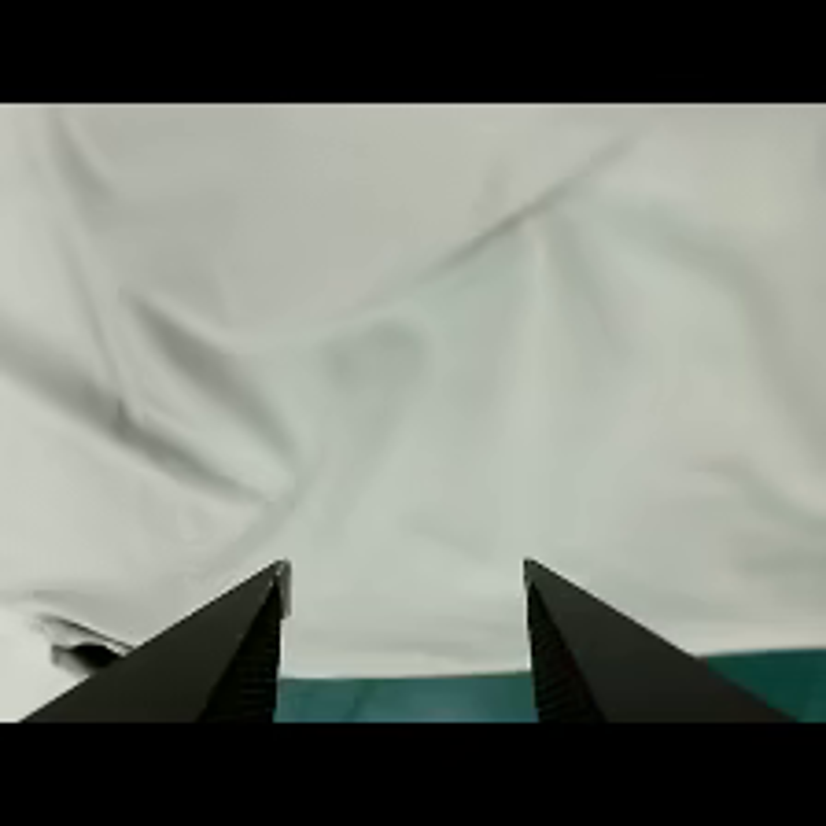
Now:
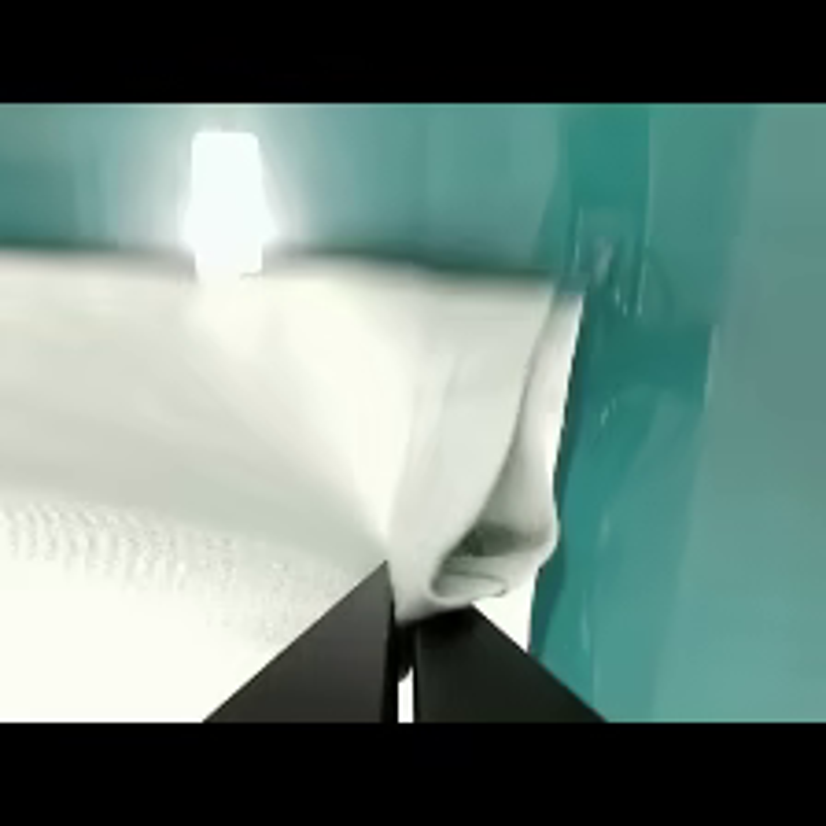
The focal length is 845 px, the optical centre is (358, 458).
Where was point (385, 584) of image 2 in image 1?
on the gripper
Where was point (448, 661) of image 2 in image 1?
on the gripper
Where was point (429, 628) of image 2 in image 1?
on the gripper
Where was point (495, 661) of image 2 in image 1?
on the gripper
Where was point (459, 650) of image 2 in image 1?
on the gripper
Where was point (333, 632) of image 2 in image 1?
on the gripper
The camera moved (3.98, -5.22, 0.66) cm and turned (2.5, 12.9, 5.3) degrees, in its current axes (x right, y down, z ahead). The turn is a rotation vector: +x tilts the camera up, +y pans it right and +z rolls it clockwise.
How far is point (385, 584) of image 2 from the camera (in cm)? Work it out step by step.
Same point in image 1: it moves with the camera, so can't triangulate
Estimated depth ≈ 15.4 cm
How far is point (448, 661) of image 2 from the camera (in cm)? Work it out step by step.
Same point in image 1: it moves with the camera, so can't triangulate
Estimated depth ≈ 12.1 cm
